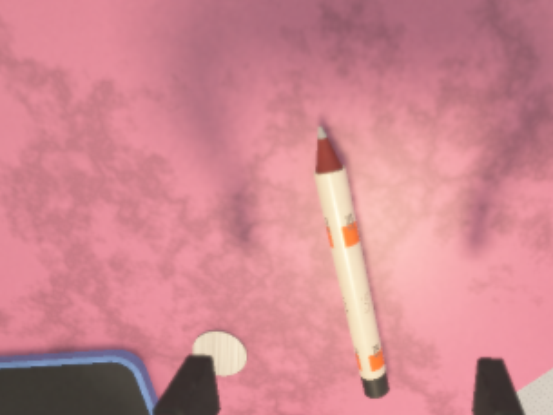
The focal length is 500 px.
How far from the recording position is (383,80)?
175 millimetres

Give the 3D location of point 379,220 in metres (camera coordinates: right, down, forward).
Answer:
(0.041, 0.005, 0.192)

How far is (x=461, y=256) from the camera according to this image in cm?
18.9

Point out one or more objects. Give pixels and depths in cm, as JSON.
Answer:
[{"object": "coin", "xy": [223, 350], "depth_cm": 22.5}, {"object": "marker", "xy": [350, 267], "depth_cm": 18.8}]

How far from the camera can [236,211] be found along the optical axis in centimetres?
20.3

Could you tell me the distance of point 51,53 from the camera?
19.8cm

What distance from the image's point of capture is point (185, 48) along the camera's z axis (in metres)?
0.19

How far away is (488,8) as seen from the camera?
0.16m

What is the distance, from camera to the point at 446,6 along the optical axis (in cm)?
16.3

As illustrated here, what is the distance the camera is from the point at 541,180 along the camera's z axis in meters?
0.17
